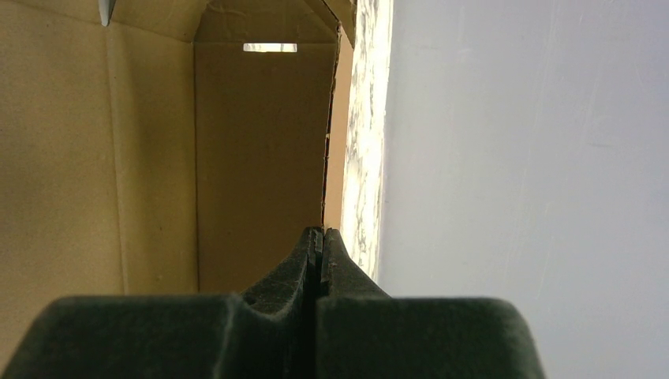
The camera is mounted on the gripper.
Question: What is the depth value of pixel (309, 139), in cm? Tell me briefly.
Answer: About 18.2 cm.

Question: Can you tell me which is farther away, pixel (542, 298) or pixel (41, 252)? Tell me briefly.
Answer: Looks like pixel (542, 298).

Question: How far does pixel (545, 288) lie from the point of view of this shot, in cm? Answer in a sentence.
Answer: It's 60.4 cm away.

